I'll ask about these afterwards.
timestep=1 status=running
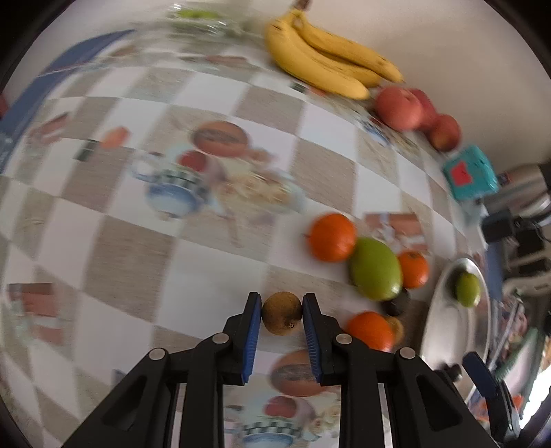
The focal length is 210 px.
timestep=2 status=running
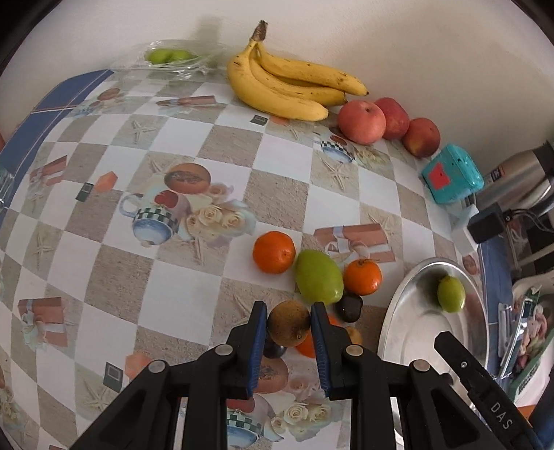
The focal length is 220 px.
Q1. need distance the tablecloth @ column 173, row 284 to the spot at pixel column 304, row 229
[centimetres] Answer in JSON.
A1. {"answer_cm": 13.5}

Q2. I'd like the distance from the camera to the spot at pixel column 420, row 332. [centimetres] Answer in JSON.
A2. {"answer_cm": 20.1}

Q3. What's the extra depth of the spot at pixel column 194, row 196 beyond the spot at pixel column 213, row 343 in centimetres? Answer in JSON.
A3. {"answer_cm": 5.5}

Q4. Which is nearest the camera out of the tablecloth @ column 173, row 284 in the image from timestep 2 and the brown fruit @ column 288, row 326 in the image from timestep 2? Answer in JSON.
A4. {"answer": "brown fruit"}

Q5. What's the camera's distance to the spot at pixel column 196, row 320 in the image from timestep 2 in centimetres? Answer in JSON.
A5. {"answer_cm": 16.5}

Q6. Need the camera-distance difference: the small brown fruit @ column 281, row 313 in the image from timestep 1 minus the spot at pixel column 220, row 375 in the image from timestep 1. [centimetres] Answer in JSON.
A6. {"answer_cm": 5.0}

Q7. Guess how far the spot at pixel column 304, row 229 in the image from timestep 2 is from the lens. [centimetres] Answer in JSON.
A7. {"answer_cm": 22.4}

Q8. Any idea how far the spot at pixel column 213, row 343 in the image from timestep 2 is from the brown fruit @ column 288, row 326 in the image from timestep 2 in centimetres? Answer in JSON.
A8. {"answer_cm": 8.7}

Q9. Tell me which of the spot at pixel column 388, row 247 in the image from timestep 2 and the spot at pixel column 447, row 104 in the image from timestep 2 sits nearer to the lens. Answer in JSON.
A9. {"answer": "spot at pixel column 388, row 247 in the image from timestep 2"}

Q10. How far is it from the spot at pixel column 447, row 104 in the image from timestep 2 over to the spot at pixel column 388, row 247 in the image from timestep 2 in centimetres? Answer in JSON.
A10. {"answer_cm": 37.6}

